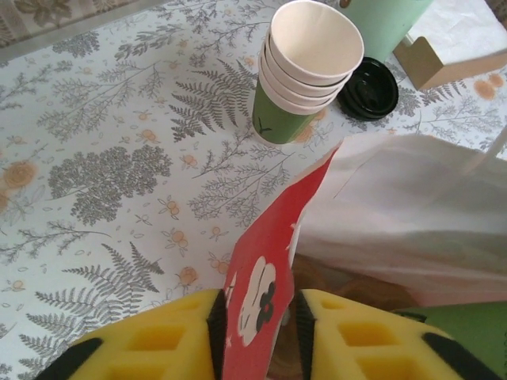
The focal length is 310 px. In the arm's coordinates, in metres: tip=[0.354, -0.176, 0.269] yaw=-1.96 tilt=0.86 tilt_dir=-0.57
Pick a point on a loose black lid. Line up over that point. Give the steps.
Loose black lid: at (368, 87)
Spot straight below the gripper: (213, 314)
Gap right in the picture ≈ 0.212 m
Gap up in the picture ≈ 0.306 m
Picture right, in the arm's axes = (cos(yaw), sin(yaw)) = (cos(-1.96), sin(-1.96)) = (-0.379, -0.925)
Picture up, in the arm's axes = (-sin(yaw), cos(yaw)) = (0.925, -0.379)
Move = gap right × picture right + gap up × picture up = 0.212 × (-0.379, -0.925) + 0.306 × (0.925, -0.379) = (0.203, -0.312) m
Goal = tip + move = (0.354, -0.176) + (0.203, -0.312) = (0.557, -0.488) m
Length of the move = √(0.203² + (-0.312)²) = 0.372 m
Already lined up (within 0.02 m)? 0.372 ≥ 0.02, so no
